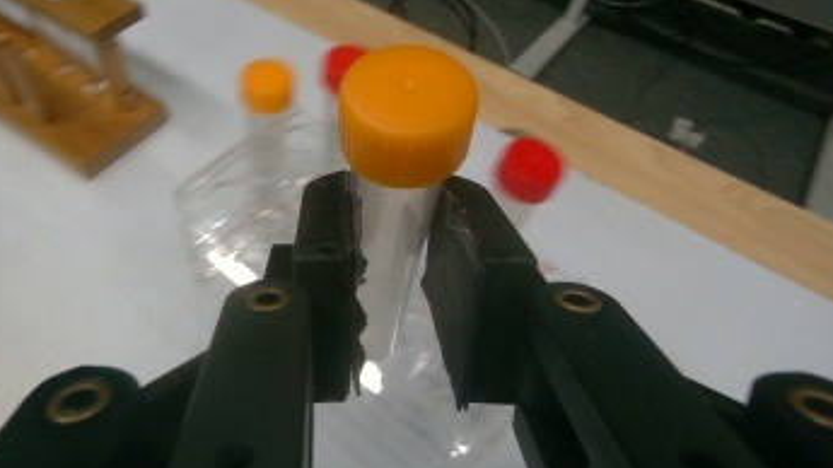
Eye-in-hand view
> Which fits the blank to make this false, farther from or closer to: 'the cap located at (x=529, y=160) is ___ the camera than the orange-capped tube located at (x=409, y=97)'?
closer to
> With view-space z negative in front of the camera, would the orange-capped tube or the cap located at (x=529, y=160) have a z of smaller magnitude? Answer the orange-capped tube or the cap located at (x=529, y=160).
the orange-capped tube
